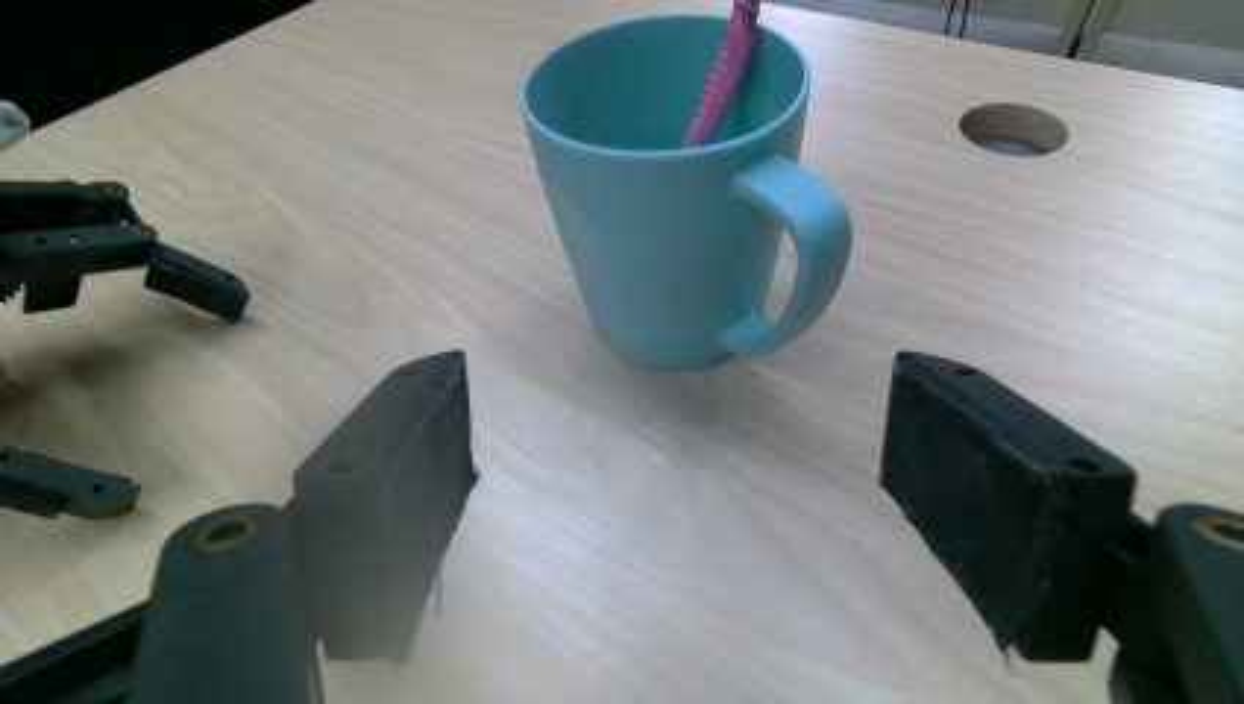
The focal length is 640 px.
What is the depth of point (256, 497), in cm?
22.9
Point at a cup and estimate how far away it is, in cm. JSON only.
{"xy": [667, 192], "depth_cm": 17.3}
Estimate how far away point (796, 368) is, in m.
0.243
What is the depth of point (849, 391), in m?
0.233
